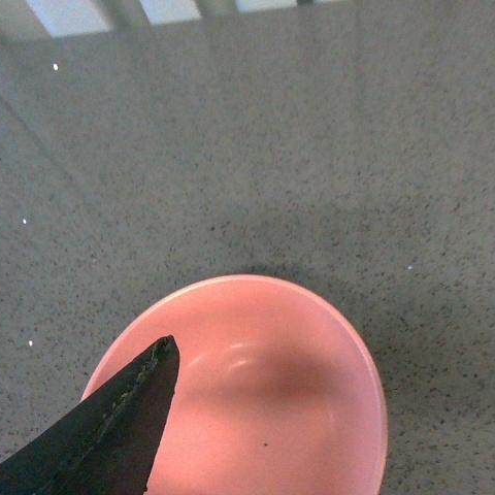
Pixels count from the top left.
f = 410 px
[request] My camera shows the bowl located at x=237, y=414; should I move up or down in this frame to point straight at it?
[reply] Down
[request] I need to line up with the bowl located at x=237, y=414. How far sideways?
[reply] 1.7 inches to the left
[request] If the end effector travels 7 inches straight along where it's pointed, does it stop short of the bowl located at x=237, y=414?
[reply] No
